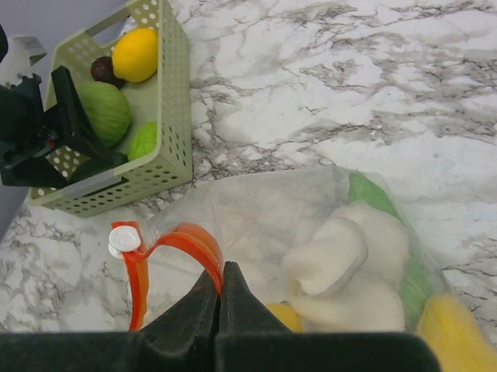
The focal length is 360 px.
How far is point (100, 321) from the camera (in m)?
0.447
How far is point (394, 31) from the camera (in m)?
0.408
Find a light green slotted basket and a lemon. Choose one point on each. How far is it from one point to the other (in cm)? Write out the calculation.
Light green slotted basket: pixel (159, 99), depth ~ 41.8 cm
Lemon: pixel (135, 57), depth ~ 52.3 cm
Offset across the image ~ 11.4 cm
Depth offset = 52.3 - 41.8 = 10.5 cm
Total distance = sqrt(offset across the image**2 + depth offset**2) = sqrt(11.4**2 + 10.5**2) = 15.5 cm
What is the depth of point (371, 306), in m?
0.252
